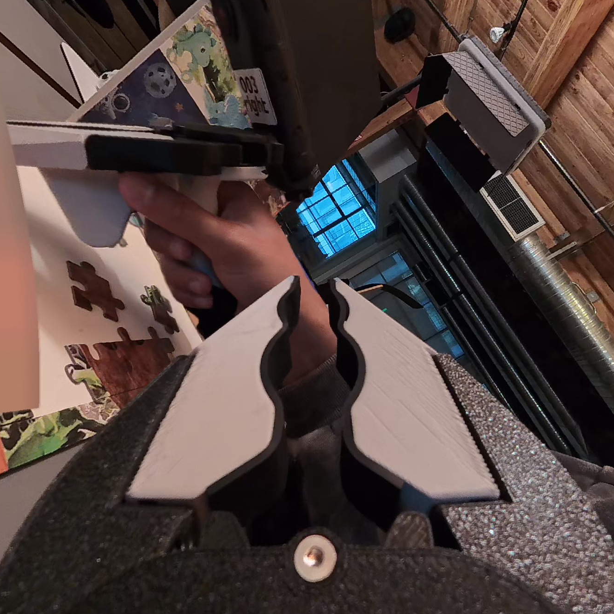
the puzzle box at <174, 84> depth value	38.0 cm
the surface at <347, 57> distance from viewpoint	58.5 cm
the surface at <358, 111> depth from viewpoint	68.7 cm
deeper object, the surface at <558, 443> vs the surface at <88, 77>	the surface at <558, 443>
depth diff the surface at <214, 305> - the surface at <21, 475>	12.3 cm
the surface at <278, 438> camera distance	7.2 cm
real distance the puzzle box at <174, 84> to the surface at <88, 77>	20.4 cm
estimated 3D distance, the surface at <214, 305> to the surface at <21, 475>	14.3 cm
